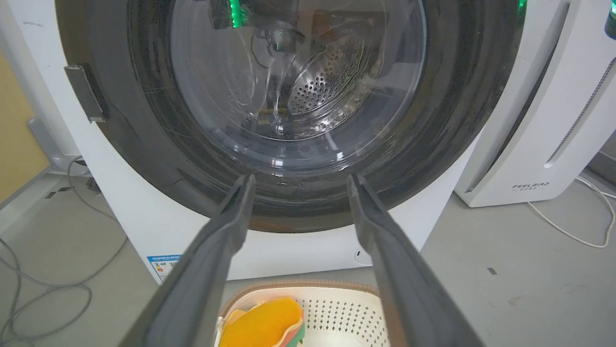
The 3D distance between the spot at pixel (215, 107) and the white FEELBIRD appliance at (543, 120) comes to 0.784 m.
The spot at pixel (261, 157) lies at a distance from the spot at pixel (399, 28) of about 0.266 m.
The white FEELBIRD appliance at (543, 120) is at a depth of 0.579 m.
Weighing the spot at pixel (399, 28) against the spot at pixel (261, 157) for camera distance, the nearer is the spot at pixel (399, 28).
